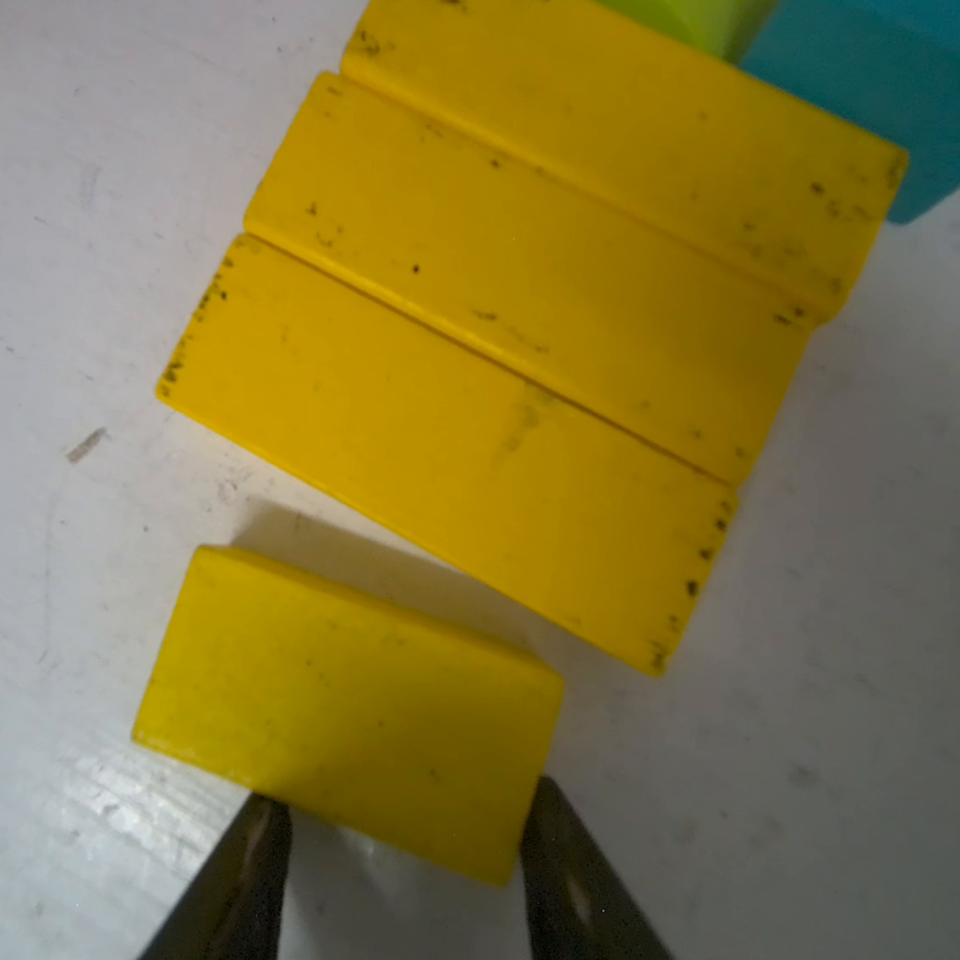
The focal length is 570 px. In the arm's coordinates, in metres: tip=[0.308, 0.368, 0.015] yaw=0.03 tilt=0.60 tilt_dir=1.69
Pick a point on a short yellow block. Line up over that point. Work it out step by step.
Short yellow block: pixel (353, 714)
Going straight down, the gripper lands at: (405, 812)
Error right in the image ≈ -0.006 m
Error up in the image ≈ 0.017 m
Image right, in the arm's axes = (cos(yaw), sin(yaw)) = (cos(0.03), sin(0.03)) = (1.000, 0.030)
Image up, in the arm's axes = (-sin(yaw), cos(yaw)) = (-0.030, 1.000)
Move = error right × image right + error up × image up = -0.006 × (1.000, 0.030) + 0.017 × (-0.030, 1.000) = (-0.007, 0.017) m
New position = tip + move = (0.308, 0.368) + (-0.007, 0.017) = (0.301, 0.385) m
Length of the move = √((-0.007)² + 0.017²) = 0.018 m
Already lined up (within 0.02 m)? 0.018 < 0.02, so yes
